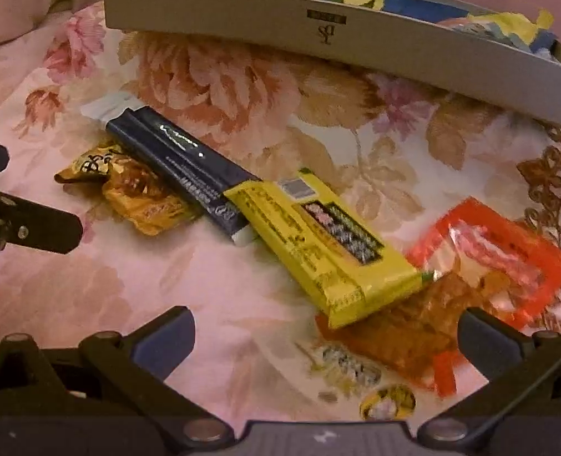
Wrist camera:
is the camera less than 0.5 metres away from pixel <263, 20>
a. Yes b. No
a.
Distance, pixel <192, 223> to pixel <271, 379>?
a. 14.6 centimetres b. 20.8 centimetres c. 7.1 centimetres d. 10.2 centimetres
d.
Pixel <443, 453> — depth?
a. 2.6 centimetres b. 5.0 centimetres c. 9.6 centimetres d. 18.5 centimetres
b.
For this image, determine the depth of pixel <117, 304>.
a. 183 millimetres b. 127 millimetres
a.
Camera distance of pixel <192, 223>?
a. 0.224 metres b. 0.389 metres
a.
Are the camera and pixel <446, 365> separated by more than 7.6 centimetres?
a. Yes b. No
a.
